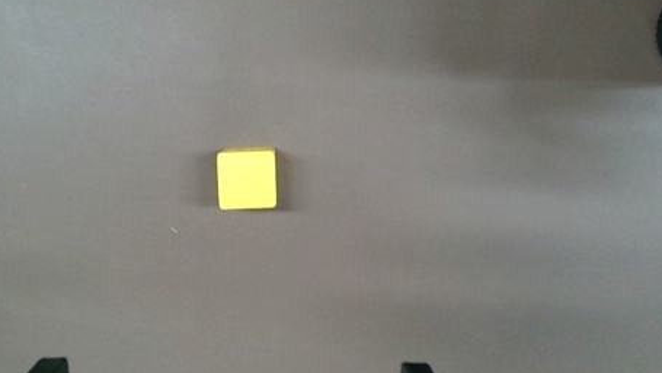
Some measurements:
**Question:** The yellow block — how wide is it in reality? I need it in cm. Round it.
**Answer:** 5

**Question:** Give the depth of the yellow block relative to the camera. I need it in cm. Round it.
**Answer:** 48

